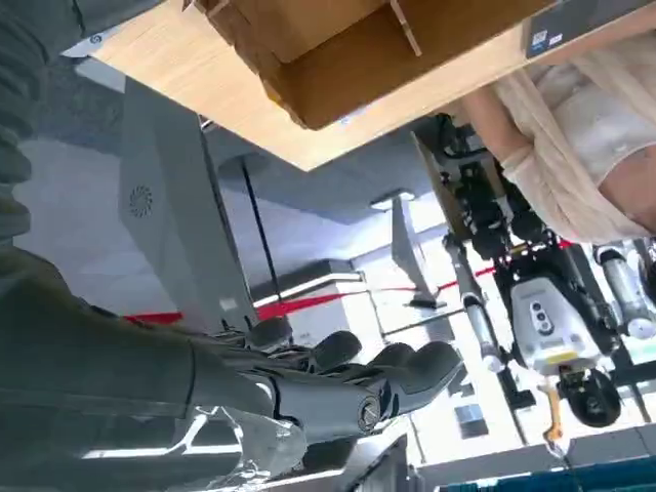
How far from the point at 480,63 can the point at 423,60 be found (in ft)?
1.168

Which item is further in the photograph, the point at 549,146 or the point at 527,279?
the point at 527,279

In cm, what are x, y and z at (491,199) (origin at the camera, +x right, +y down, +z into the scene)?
(74.9, -21.4, 203.6)

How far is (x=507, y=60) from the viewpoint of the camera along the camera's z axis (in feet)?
2.041

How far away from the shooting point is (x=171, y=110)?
1376 mm

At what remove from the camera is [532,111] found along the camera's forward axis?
0.837 meters

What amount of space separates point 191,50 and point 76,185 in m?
1.962

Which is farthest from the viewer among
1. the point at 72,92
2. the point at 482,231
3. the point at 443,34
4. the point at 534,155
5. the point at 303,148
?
the point at 482,231

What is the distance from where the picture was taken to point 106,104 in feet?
5.249

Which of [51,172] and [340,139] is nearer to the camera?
[340,139]

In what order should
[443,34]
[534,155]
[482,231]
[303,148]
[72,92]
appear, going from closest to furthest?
1. [443,34]
2. [303,148]
3. [534,155]
4. [72,92]
5. [482,231]

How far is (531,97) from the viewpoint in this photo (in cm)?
82.3

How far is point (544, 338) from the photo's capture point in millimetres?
1769

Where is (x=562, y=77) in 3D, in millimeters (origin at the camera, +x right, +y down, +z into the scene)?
(437, -315, 825)

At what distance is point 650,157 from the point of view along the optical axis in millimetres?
791

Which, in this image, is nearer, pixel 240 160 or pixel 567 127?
pixel 567 127

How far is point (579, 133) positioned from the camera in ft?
2.706

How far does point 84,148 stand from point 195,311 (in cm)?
107.0

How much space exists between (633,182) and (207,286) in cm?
102.0

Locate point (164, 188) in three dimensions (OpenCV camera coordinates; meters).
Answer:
(-0.452, -0.160, 1.222)

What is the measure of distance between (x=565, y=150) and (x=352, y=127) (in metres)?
0.445

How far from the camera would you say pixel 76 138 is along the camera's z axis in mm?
1741

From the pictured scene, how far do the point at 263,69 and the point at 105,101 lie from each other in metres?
1.542
